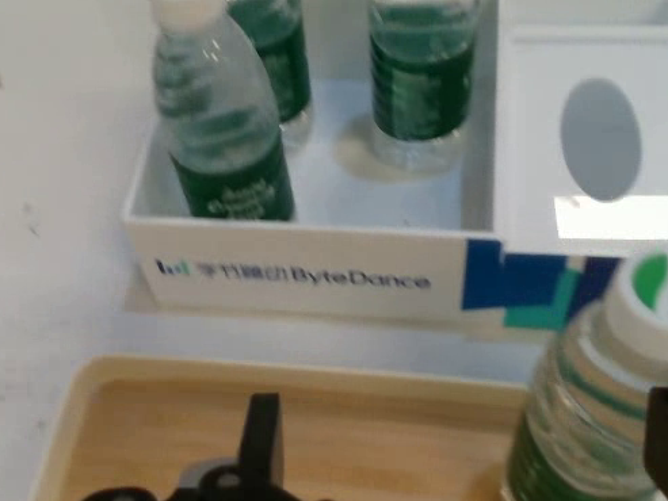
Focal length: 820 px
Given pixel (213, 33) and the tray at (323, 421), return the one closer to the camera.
Pixel (213, 33).
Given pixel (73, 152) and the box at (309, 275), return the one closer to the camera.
The box at (309, 275).
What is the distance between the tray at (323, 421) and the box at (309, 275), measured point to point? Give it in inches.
~3.1in.
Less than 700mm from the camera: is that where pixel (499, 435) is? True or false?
True.
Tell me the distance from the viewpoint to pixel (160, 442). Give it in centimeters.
~43.1cm.
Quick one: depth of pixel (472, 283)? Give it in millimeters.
~426mm.
